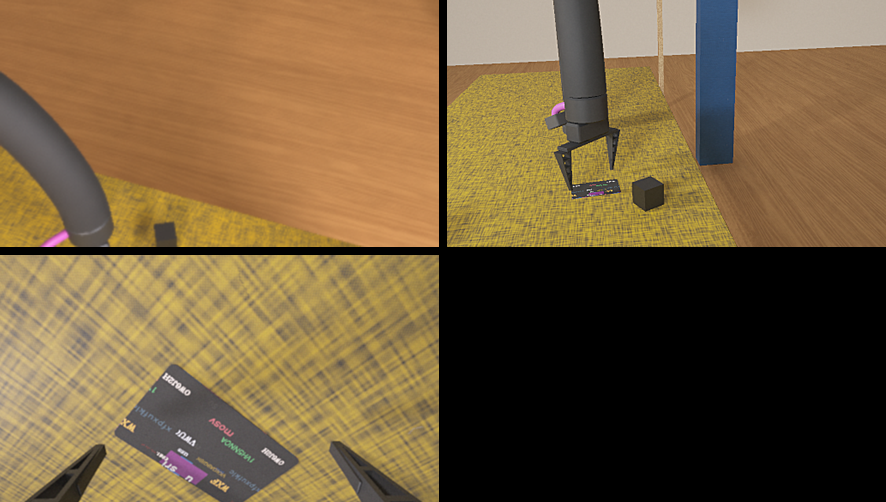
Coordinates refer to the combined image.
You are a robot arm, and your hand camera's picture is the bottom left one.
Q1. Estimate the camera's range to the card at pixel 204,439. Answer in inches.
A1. 4.8

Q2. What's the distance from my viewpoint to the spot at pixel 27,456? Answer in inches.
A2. 5.1

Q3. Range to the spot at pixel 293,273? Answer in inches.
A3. 3.5

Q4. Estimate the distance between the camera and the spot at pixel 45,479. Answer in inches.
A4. 5.4

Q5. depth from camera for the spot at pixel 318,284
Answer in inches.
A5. 3.6

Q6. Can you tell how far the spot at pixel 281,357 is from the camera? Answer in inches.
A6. 4.1

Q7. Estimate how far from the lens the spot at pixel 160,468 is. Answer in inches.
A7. 5.2

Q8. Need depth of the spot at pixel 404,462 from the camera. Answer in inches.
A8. 5.0

